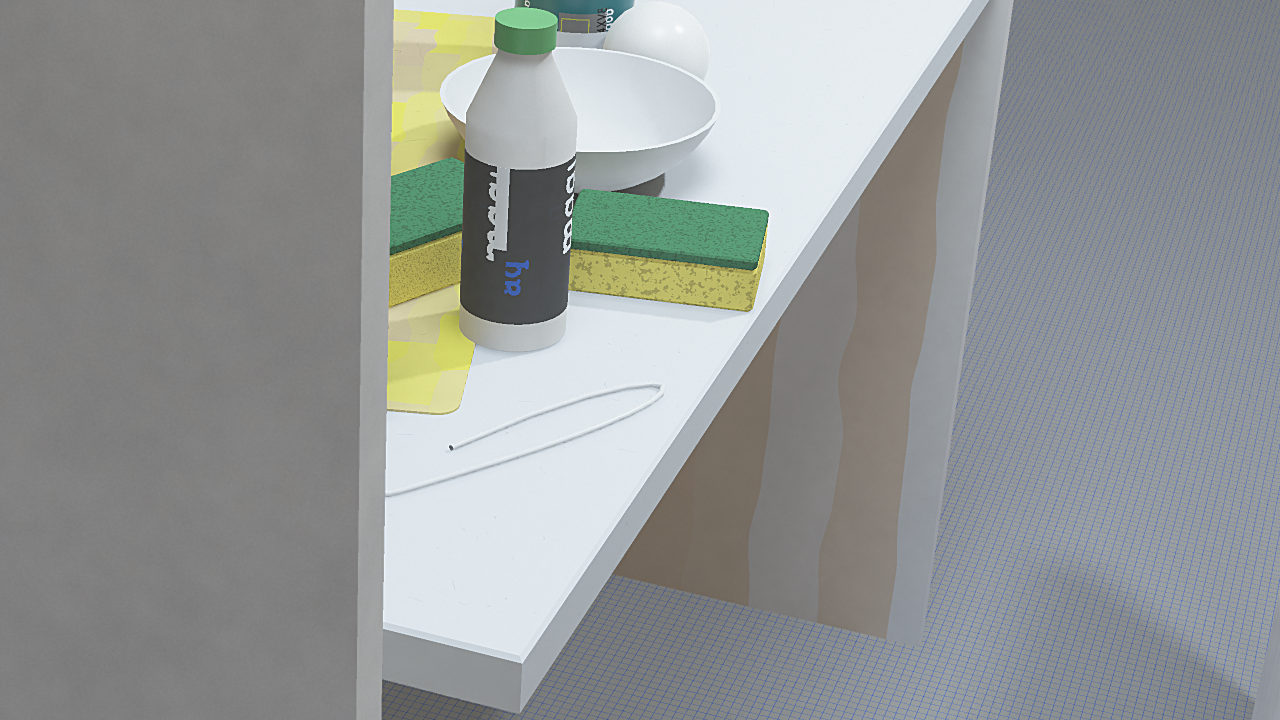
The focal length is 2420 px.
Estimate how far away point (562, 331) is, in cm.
122.3
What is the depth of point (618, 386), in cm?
117.9
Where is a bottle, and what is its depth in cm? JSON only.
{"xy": [518, 191], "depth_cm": 116.8}
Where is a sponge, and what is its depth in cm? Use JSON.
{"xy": [667, 249], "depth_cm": 125.7}
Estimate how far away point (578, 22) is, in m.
1.501
